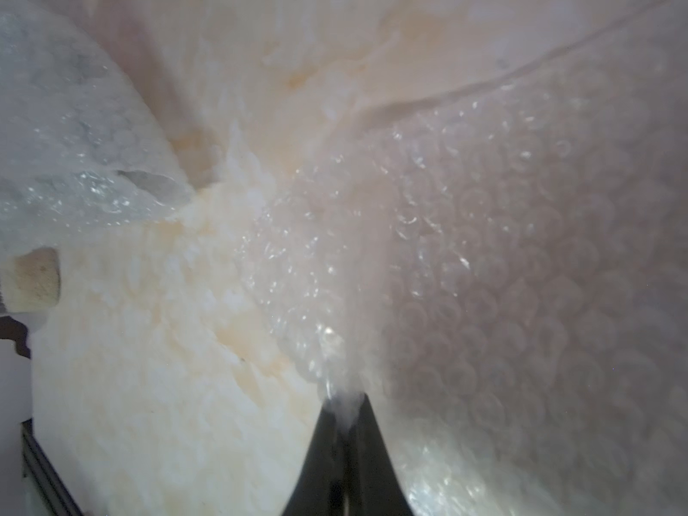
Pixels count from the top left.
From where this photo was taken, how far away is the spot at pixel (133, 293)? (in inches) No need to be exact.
9 in

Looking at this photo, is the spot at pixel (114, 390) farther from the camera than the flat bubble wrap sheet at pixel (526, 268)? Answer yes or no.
yes

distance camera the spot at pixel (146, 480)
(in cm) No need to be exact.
23 cm

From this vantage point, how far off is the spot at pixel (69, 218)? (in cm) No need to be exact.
16 cm

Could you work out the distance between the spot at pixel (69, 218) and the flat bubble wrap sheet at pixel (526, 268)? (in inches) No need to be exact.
9 in

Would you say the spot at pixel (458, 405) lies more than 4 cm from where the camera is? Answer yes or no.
yes

